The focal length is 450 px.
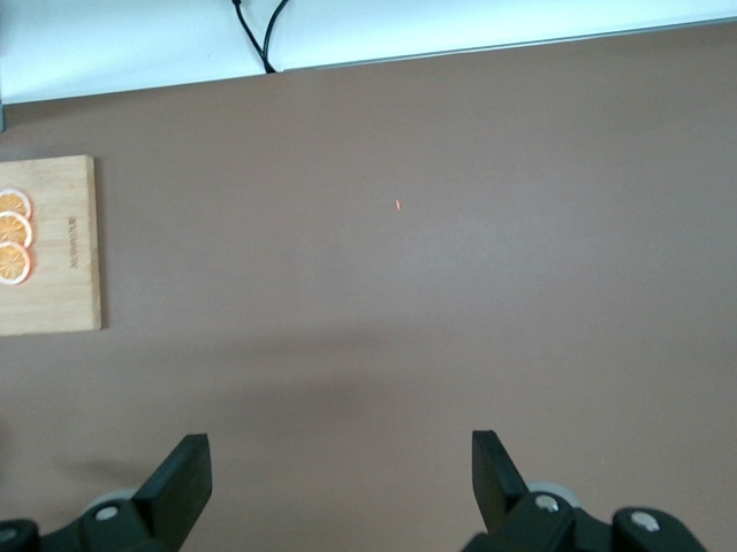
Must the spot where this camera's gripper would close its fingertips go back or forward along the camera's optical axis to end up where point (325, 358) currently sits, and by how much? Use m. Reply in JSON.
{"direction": "forward", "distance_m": 0.422}

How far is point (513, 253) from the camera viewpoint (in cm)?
57.1

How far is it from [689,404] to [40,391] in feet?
2.819

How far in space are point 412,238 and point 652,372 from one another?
34.5 cm

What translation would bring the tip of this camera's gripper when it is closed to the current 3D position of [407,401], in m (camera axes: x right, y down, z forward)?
(0.057, 0.101, 0.414)

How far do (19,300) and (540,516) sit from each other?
0.718m

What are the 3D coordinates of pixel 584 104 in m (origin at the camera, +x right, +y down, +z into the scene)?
(0.273, -0.223, 0.567)

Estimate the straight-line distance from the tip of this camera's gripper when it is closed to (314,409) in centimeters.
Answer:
44.2

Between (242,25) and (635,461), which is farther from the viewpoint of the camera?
(242,25)

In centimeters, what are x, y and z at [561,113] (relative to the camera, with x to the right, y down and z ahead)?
(24.4, -21.2, 56.9)

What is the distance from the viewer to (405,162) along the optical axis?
22.93 inches

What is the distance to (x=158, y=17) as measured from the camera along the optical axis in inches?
23.94

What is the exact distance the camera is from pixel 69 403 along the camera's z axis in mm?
610

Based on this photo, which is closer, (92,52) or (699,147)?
(699,147)

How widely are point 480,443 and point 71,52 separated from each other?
0.753m

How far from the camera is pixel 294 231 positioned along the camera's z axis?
59.1cm

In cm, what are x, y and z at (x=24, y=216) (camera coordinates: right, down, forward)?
(-46.9, -8.3, 59.6)

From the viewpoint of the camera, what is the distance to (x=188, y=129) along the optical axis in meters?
0.604

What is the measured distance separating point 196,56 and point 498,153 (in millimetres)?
428

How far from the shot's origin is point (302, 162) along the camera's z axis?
0.592 meters

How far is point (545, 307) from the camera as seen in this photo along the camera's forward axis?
0.567 metres

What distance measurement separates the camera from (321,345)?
58.7cm

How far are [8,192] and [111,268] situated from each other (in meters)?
0.170

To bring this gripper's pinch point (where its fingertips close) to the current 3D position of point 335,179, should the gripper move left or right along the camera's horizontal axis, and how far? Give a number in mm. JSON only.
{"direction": "left", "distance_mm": 36}

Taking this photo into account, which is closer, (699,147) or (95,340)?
(699,147)
